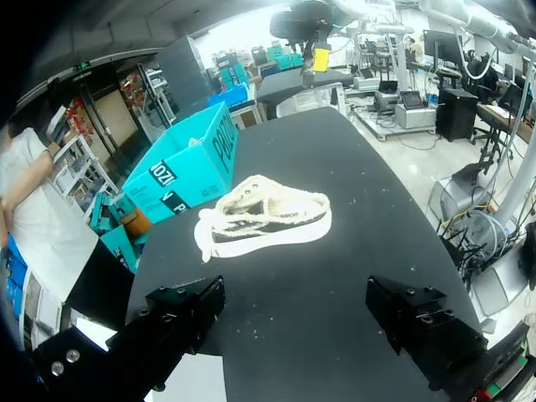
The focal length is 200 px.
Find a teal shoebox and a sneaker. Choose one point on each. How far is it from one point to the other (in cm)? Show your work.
Teal shoebox: at (187, 169), depth ~ 39.9 cm
Sneaker: at (264, 213), depth ~ 29.9 cm
Difference across the image ~ 22.7 cm
Depth difference = 39.9 - 29.9 = 10.0 cm
Distance = sqrt(difference across the image**2 + depth difference**2) = sqrt(22.7**2 + 10.0**2) = 24.8 cm
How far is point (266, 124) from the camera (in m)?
0.744
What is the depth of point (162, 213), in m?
0.464
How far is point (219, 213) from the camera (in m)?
0.317
